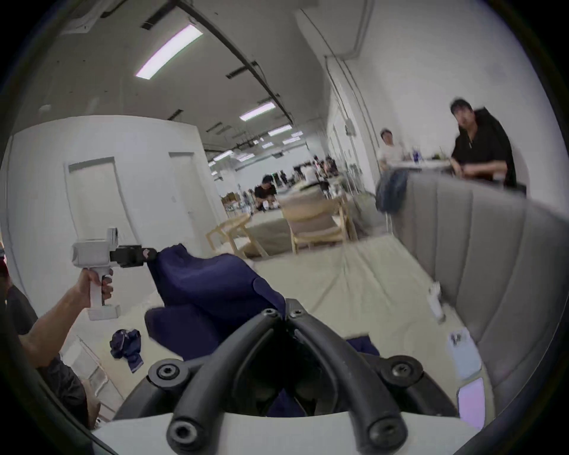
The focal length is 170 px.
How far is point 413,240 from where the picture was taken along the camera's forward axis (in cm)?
59.2

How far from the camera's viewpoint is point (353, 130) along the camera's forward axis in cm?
313.2

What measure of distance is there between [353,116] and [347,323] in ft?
12.222

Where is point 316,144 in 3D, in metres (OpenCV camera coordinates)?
(1.500, -3.972, 7.248)

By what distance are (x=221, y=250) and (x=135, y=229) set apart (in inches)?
56.37

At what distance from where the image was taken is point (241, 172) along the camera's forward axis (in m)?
8.206

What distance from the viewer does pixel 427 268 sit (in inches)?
19.27

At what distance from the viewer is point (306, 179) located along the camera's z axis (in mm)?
4754

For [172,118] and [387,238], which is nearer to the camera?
[387,238]

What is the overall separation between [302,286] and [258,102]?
9.152m

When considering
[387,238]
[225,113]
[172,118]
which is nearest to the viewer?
[387,238]

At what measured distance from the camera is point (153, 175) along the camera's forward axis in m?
2.205

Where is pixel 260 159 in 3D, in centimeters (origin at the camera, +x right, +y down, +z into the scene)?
(-117.2, -341.8, 785.8)

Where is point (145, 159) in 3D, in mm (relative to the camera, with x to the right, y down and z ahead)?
(-2329, -1159, 2042)

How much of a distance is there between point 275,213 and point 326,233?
1389 millimetres

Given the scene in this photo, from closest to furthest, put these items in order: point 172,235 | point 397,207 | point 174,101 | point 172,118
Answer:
point 397,207 < point 172,235 < point 174,101 < point 172,118

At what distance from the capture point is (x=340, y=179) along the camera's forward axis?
4.881 meters

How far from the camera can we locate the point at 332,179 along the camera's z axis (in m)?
5.343

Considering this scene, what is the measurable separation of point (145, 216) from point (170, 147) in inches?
61.86

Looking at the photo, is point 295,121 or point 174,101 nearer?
point 174,101

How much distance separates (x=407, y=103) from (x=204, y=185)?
13.950ft

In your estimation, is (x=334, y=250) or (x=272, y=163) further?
(x=272, y=163)

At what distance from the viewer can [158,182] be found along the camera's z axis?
90.16 inches
